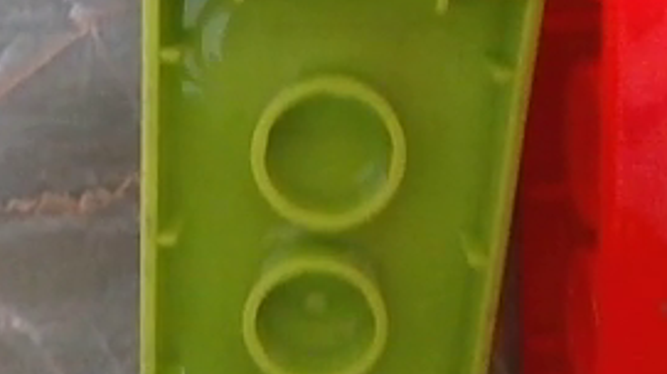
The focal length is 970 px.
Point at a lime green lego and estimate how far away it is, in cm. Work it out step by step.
Location: (333, 104)
Edges: (143, 284), (495, 298)
Span in pixels = sqrt((495 - 143)**2 + (298 - 284)**2) = 352 px
Actual span ~ 3.0 cm
Distance from the camera = focal length * actual span / span in pixels = 970 * 3.0 / 352 = 8.3 cm
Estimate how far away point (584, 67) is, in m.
0.066
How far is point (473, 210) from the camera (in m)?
0.081
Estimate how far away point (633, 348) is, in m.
0.065
